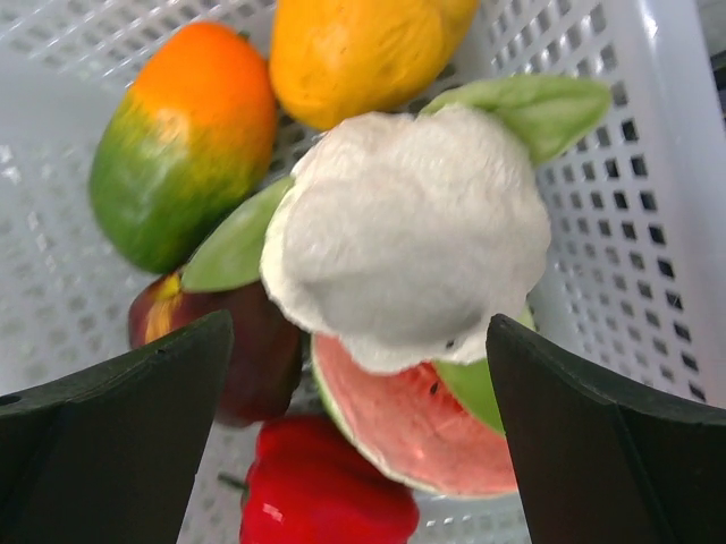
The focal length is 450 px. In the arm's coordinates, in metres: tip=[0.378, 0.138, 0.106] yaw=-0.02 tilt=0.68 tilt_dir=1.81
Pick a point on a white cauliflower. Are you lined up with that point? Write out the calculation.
White cauliflower: at (410, 231)
Going straight down, the gripper lands at: (360, 318)
Offset right in the picture ≈ 0.017 m
Offset up in the picture ≈ 0.031 m
Picture right, in the arm's axes = (cos(yaw), sin(yaw)) = (cos(-0.02), sin(-0.02)) = (1.000, -0.020)
Picture up, in the arm's axes = (-sin(yaw), cos(yaw)) = (0.020, 1.000)
Move = offset right × picture right + offset up × picture up = 0.017 × (1.000, -0.020) + 0.031 × (0.020, 1.000) = (0.018, 0.031) m
New position = tip + move = (0.378, 0.138) + (0.018, 0.031) = (0.396, 0.169) m
Length of the move = √(0.018² + 0.031²) = 0.036 m
Lined up (within 0.02 m)? 0.036 ≥ 0.02, so no
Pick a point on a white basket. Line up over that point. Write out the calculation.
White basket: at (631, 297)
Going straight down, the gripper lands at: (360, 318)
Offset right in the picture ≈ 0.091 m
Offset up in the picture ≈ 0.008 m
Picture right, in the arm's axes = (cos(yaw), sin(yaw)) = (cos(-0.02), sin(-0.02)) = (1.000, -0.020)
Picture up, in the arm's axes = (-sin(yaw), cos(yaw)) = (0.020, 1.000)
Move = offset right × picture right + offset up × picture up = 0.091 × (1.000, -0.020) + 0.008 × (0.020, 1.000) = (0.091, 0.006) m
New position = tip + move = (0.378, 0.138) + (0.091, 0.006) = (0.469, 0.144) m
Length of the move = √(0.091² + 0.006²) = 0.091 m
Already lined up (within 0.02 m)? 0.091 ≥ 0.02, so no
